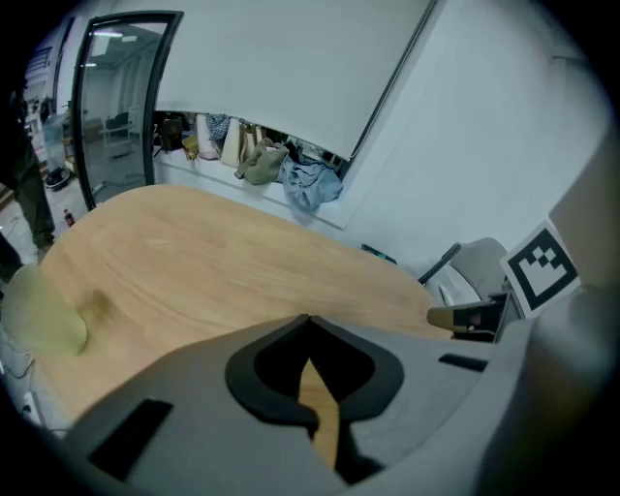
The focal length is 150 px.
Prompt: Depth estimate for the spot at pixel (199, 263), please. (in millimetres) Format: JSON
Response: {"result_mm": 198}

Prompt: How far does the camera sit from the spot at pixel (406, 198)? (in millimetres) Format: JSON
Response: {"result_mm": 704}

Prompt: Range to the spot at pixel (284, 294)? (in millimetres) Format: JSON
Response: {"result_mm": 226}

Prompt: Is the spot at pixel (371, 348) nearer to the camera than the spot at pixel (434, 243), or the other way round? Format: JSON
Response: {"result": "spot at pixel (371, 348)"}

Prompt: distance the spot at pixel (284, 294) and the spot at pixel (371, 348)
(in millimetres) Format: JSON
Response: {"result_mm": 182}

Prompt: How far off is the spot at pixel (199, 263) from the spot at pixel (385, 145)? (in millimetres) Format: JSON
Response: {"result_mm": 805}

